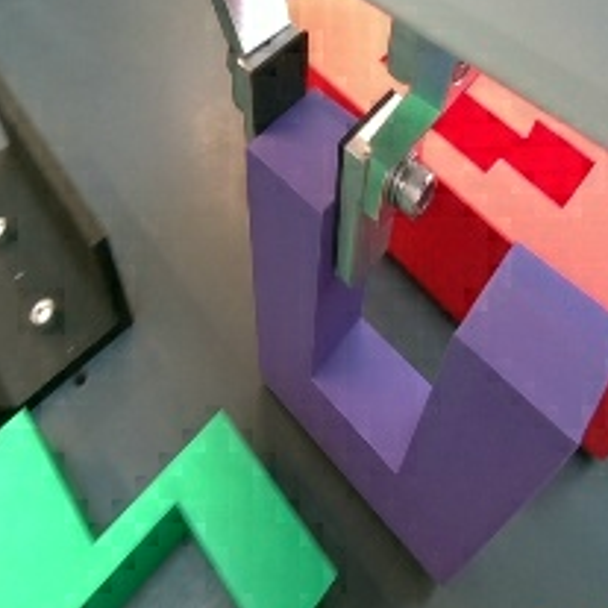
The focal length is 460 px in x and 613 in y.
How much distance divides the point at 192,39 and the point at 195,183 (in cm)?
10.8

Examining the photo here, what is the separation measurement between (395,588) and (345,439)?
0.047 metres

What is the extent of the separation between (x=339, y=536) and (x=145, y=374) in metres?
0.102

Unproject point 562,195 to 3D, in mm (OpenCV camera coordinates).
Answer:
(129, -41, 231)

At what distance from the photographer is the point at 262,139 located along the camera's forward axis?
0.470 ft

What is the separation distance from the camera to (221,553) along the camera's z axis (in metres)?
0.151

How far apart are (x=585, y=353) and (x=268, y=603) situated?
0.107 m

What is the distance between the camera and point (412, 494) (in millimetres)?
166

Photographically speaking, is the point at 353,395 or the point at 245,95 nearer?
the point at 245,95

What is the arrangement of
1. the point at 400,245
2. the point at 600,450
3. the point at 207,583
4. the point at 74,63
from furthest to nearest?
the point at 74,63
the point at 400,245
the point at 600,450
the point at 207,583

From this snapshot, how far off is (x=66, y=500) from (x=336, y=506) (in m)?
0.103

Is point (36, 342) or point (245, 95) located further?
point (36, 342)

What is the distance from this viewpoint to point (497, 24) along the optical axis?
0.064 metres

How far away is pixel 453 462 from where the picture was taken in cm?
13.9

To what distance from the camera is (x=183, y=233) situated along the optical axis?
0.247m

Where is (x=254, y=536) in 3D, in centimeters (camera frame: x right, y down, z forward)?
(-1.7, 5.9, 15.4)

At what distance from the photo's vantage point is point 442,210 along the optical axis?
0.679ft

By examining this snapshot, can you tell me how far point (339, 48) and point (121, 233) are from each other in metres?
0.136

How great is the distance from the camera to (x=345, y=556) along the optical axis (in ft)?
0.597

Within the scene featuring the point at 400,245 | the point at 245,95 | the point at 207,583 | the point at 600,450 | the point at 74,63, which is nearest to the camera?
the point at 245,95

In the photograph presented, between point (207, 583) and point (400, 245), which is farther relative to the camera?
point (400, 245)

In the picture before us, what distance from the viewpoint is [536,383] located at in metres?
0.107

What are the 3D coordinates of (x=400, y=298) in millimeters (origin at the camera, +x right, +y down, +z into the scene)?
(50, -2, 239)
